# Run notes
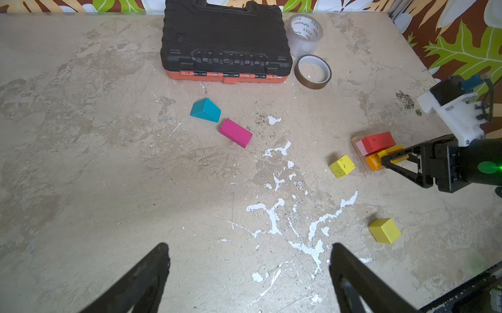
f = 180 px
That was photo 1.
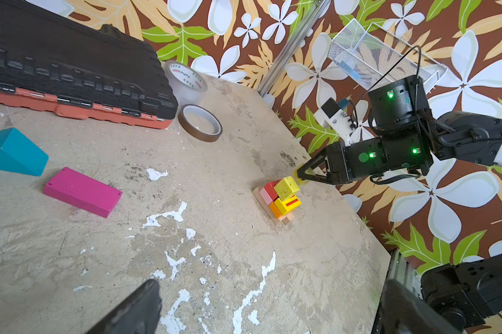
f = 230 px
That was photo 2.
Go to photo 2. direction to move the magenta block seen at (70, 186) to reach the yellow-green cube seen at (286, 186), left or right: right
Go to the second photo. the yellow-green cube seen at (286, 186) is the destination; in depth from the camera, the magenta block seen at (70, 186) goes farther
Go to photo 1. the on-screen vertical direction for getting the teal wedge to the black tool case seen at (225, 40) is up
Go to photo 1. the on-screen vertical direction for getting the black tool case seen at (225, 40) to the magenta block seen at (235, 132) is down
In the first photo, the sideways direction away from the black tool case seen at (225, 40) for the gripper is right.
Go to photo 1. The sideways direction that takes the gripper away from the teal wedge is right.
